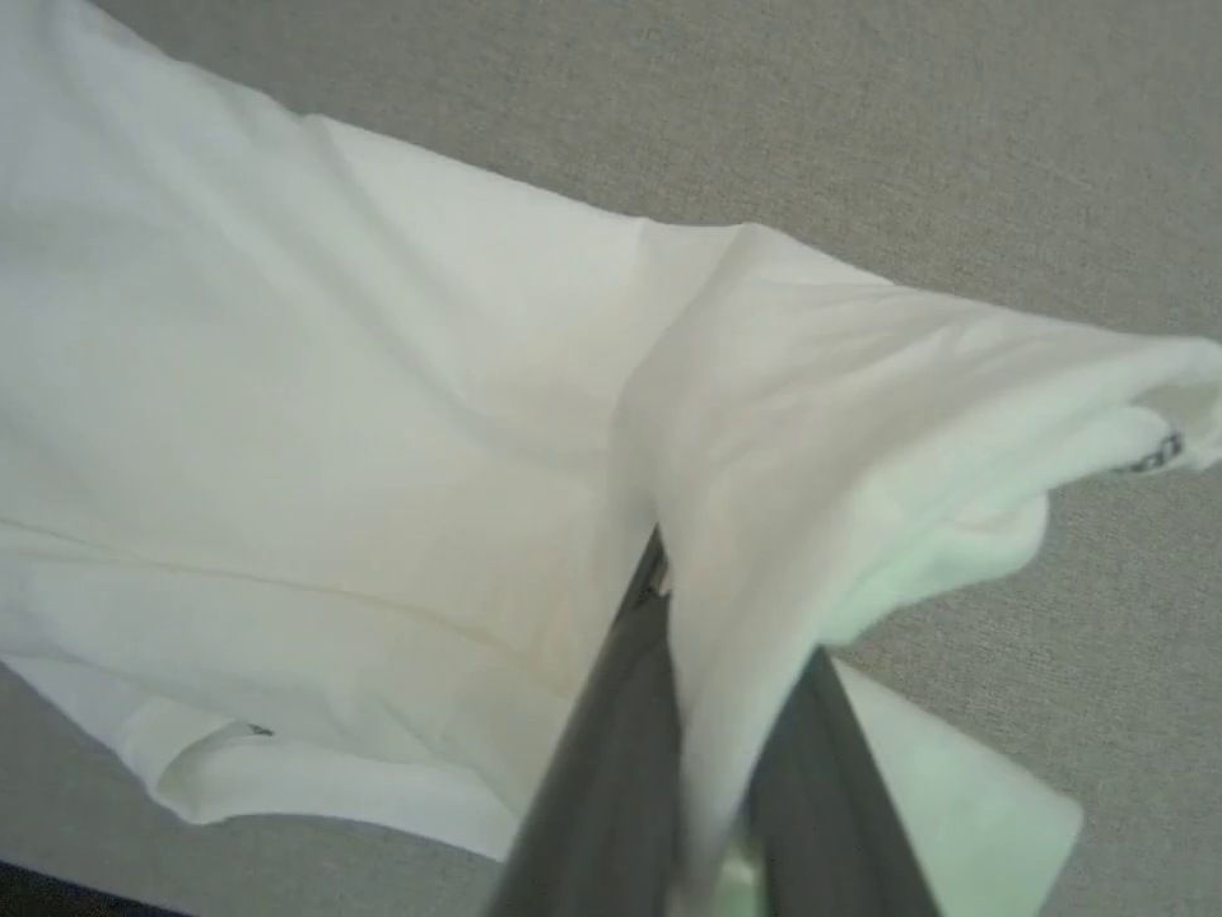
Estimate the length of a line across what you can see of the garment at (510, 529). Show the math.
Real size ≈ 18.9 cm
Endpoints: (420, 832), (606, 213)
Size in pixels = sqrt((606 - 420)^2 + (832 - 213)^2) = 646 px
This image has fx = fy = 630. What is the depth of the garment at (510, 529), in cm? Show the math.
Distance = focal length * real size / size in pixels = 630 * 18.9 / 646 = 18.4 cm
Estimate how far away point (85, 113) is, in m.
0.167
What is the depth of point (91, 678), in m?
0.171
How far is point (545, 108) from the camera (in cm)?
20.7
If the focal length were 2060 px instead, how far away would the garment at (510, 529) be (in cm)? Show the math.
Distance = focal length * real size / size in pixels = 2060 * 18.9 / 646 = 60.3 cm
